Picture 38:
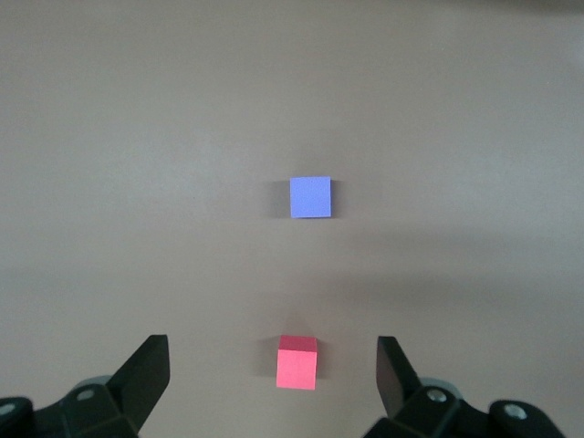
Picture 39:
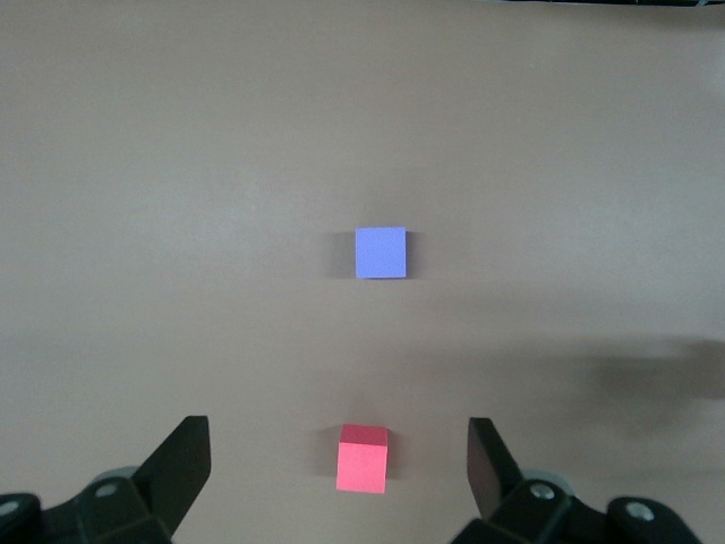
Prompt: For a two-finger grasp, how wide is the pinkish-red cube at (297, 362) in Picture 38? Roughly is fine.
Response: 6 centimeters.

